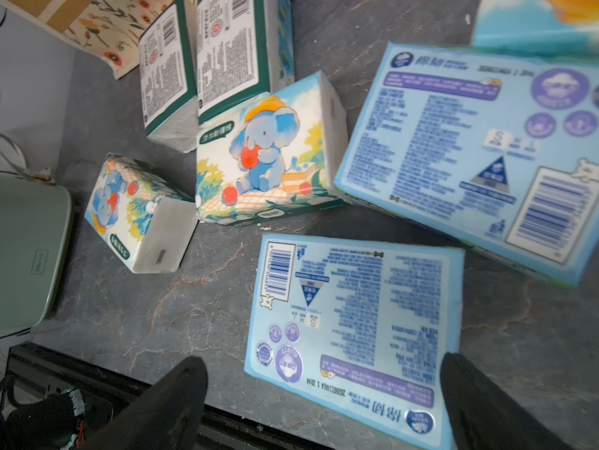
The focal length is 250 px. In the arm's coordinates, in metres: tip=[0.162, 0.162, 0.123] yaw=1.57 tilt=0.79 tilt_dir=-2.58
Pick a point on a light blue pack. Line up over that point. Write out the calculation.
Light blue pack: at (354, 332)
Going straight down, the gripper lands at: (371, 335)
Offset right in the picture ~ -0.010 m
Offset up in the picture ~ 0.001 m
Picture right, in the arm's axes = (cos(yaw), sin(yaw)) = (cos(1.57), sin(1.57)) = (0.001, 1.000)
Picture up, in the arm's axes = (-sin(yaw), cos(yaw)) = (-1.000, 0.001)
Move = offset right * picture right + offset up * picture up = -0.010 * (0.001, 1.000) + 0.001 * (-1.000, 0.001) = (-0.001, -0.010) m
Goal = tip + move = (0.162, 0.162) + (-0.001, -0.010) = (0.161, 0.152) m
Length of the move = sqrt((-0.001)**2 + (-0.010)**2) = 0.010 m
Lined up to begin with (within 0.02 m)? 0.010 < 0.02, so yes
